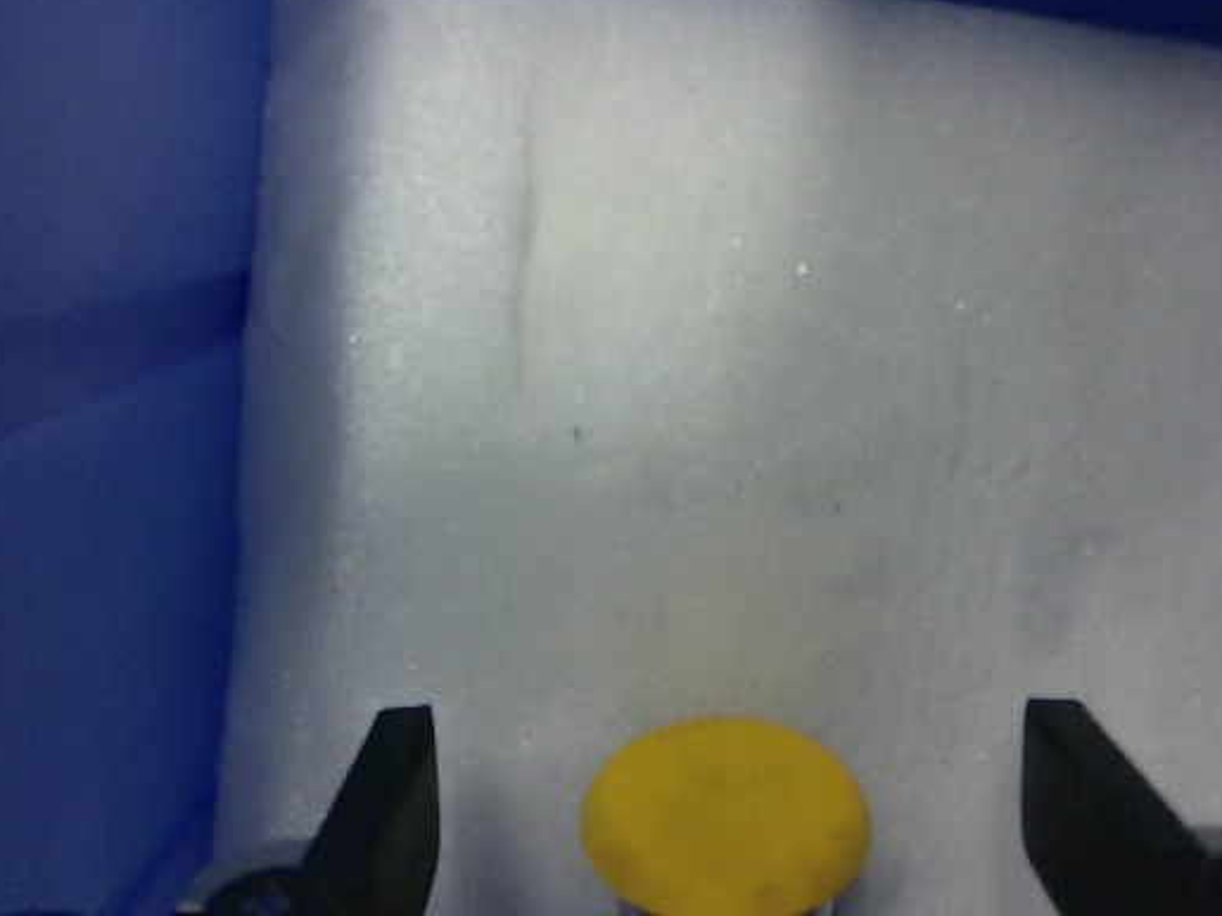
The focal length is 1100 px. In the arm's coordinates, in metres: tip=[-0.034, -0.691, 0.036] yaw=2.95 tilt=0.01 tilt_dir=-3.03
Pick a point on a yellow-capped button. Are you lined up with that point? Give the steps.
Yellow-capped button: pixel (717, 815)
Where the gripper would land: (723, 745)
Gap right in the image ≈ -0.002 m
Gap up in the image ≈ -0.002 m
Image right, in the arm's axes = (cos(yaw), sin(yaw)) = (cos(2.95), sin(2.95)) = (-0.982, 0.190)
Image up, in the arm's axes = (-sin(yaw), cos(yaw)) = (-0.190, -0.982)
Move = gap right · image right + gap up · image up = -0.002 · (-0.982, 0.190) + (-0.002) · (-0.190, -0.982) = (0.002, 0.002) m
Target = tip + move = (-0.034, -0.691) + (0.002, 0.002) = (-0.032, -0.689) m
Distance to move = √(0.002² + 0.002²) = 0.003 m
Lined up (within 0.02 m)? 0.003 < 0.02, so yes
